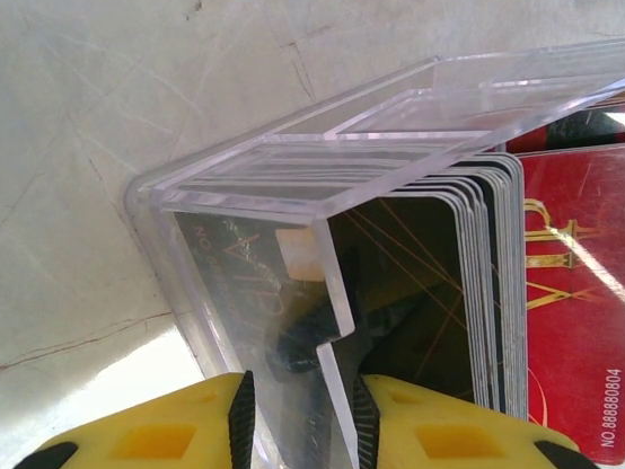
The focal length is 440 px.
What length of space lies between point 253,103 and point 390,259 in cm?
5.3

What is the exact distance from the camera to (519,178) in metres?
0.068

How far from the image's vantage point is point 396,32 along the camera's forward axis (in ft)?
0.387

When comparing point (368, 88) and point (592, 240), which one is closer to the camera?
point (592, 240)

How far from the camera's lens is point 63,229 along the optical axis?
85mm

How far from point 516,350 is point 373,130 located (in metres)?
0.050

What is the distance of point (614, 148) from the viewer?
7.7 centimetres

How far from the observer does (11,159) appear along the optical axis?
7.7cm

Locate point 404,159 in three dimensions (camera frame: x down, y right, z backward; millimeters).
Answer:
(-12, 14, -70)

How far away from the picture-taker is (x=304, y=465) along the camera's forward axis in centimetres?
11.5

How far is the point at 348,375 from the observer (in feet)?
0.271

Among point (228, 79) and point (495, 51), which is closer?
point (228, 79)

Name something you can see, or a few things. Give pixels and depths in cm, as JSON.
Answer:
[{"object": "red card", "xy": [583, 295], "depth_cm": 9.2}]

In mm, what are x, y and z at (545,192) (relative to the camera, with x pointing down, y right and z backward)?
(-8, 44, -83)

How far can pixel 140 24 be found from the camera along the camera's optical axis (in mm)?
83

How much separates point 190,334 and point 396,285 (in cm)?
5.9

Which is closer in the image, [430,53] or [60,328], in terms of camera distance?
[60,328]

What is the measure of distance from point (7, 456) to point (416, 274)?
0.092m
